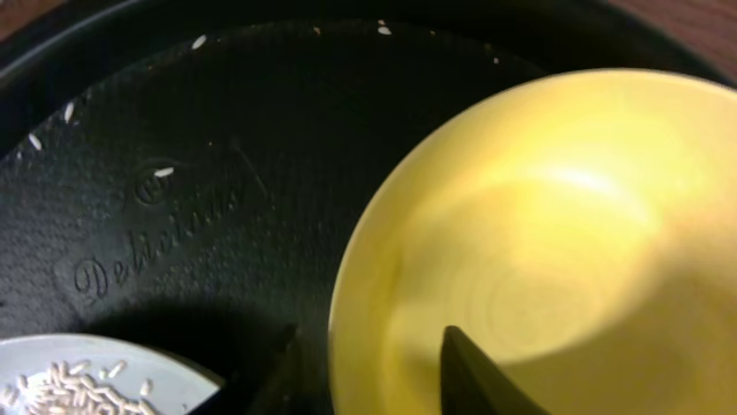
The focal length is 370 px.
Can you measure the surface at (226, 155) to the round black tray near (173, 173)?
~2.1 centimetres

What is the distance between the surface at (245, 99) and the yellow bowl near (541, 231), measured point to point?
~11.2 centimetres

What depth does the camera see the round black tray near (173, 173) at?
~13.6 centimetres

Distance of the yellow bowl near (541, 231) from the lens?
~12.0 centimetres

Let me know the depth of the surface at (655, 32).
~10.8 centimetres

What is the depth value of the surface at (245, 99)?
~13.5 centimetres

